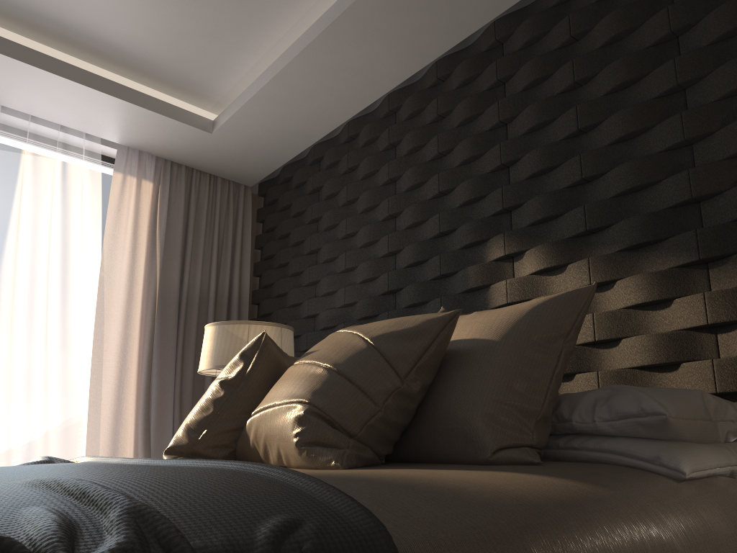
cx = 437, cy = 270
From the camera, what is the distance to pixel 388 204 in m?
3.26

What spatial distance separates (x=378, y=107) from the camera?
3544mm

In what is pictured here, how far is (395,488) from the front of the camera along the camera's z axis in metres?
1.05

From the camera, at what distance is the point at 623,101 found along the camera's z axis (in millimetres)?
2273

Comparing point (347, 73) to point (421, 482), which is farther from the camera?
point (347, 73)

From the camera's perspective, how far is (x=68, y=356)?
11.7ft

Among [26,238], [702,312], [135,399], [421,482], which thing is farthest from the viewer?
[135,399]

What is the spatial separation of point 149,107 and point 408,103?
1512mm

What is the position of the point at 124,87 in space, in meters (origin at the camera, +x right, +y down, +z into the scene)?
(-1.73, -1.00, 3.48)

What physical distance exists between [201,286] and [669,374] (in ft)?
10.8

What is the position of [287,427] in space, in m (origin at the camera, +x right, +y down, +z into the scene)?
(-0.36, 0.37, 1.51)

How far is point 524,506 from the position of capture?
1.04 metres

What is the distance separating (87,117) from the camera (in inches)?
143

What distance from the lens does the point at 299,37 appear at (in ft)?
10.1

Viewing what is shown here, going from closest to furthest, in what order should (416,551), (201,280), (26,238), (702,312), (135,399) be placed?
(416,551) < (702,312) < (26,238) < (135,399) < (201,280)

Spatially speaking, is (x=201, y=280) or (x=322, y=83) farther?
(x=201, y=280)

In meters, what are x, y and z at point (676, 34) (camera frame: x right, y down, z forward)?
(0.81, -0.80, 2.15)

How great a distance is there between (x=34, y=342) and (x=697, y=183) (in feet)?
11.1

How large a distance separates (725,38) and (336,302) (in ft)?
7.65

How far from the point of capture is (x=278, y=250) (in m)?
4.23

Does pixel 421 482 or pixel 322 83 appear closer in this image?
pixel 421 482

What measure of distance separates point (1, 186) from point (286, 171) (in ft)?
5.26

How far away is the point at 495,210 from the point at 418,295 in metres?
0.58
